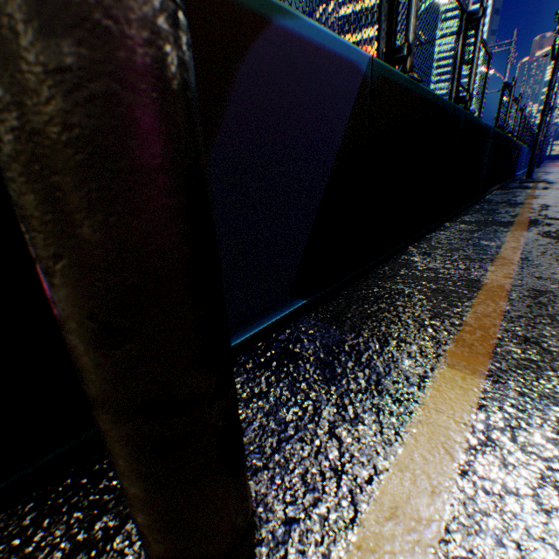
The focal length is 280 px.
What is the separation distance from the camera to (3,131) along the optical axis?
231mm

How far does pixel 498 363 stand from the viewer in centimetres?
105

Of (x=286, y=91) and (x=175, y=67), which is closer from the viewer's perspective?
(x=175, y=67)

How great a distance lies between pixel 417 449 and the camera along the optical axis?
753 mm

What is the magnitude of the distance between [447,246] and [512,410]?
6.68 feet

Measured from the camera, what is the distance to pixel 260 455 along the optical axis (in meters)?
0.76

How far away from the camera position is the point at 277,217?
1.37m

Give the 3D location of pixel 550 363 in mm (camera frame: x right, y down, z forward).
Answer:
(1008, 313, 1039)

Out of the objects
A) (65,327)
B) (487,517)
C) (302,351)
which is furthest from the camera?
(302,351)

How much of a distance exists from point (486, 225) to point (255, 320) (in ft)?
11.1

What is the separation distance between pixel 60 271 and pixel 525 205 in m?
6.19

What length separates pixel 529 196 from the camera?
563 cm

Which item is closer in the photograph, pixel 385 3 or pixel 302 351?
pixel 302 351

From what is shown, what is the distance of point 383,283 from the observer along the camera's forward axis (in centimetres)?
184

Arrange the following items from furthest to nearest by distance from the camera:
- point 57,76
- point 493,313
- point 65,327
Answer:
1. point 493,313
2. point 65,327
3. point 57,76

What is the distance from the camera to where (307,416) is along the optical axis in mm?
874

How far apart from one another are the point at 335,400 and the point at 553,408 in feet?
2.15

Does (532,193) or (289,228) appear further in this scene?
(532,193)

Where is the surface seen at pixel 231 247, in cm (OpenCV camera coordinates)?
(-21, -14, 119)

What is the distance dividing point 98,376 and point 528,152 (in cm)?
2661

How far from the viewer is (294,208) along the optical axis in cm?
146

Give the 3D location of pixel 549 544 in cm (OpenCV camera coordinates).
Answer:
(54, 52, 55)

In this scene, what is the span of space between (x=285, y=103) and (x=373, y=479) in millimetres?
1421
